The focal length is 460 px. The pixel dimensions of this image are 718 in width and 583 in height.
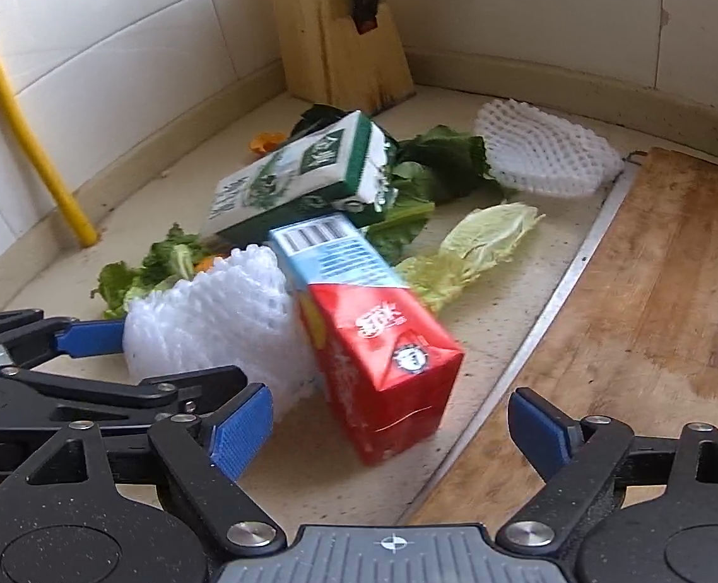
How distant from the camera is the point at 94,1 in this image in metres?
0.368

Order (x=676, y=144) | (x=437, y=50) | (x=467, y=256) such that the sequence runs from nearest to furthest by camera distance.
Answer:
1. (x=467, y=256)
2. (x=676, y=144)
3. (x=437, y=50)

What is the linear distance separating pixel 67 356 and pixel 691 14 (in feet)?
1.926

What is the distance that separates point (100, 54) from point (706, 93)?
59.4 centimetres

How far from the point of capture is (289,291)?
221 millimetres

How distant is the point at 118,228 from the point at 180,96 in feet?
0.583

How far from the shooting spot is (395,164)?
1.123 ft

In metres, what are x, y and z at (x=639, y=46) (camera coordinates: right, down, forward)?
(0.247, -0.221, 0.328)

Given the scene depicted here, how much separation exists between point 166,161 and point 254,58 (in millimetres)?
180

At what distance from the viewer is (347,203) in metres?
0.246

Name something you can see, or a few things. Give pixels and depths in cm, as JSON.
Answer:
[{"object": "green milk carton", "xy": [299, 175], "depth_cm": 25.6}, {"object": "wooden board", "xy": [710, 301], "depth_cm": 21.4}, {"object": "red carton", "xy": [376, 344], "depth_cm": 18.7}]

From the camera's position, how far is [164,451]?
7.7cm

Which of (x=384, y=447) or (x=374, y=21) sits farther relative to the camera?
(x=374, y=21)

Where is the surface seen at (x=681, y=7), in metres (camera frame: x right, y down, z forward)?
(0.266, -0.241, 0.276)

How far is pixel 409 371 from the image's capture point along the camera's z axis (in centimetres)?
17.8

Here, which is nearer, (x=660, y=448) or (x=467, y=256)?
(x=660, y=448)

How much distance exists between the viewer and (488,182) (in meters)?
0.358

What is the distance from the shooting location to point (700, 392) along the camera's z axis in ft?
0.600
